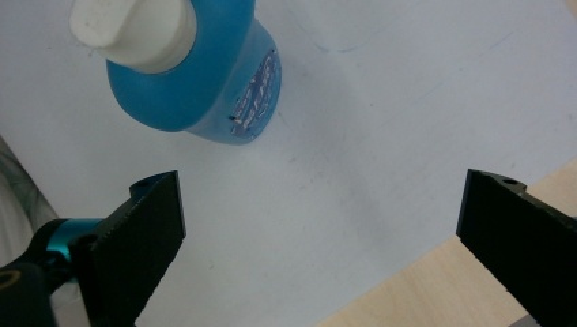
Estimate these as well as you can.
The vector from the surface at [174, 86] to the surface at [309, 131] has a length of 7.0 inches.
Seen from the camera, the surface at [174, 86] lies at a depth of 4.5 inches.
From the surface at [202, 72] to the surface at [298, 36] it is 7.3 inches.
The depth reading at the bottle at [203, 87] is 4.6 inches.
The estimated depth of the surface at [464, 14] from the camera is 10.5 inches.
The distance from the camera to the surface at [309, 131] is 11.0 inches.
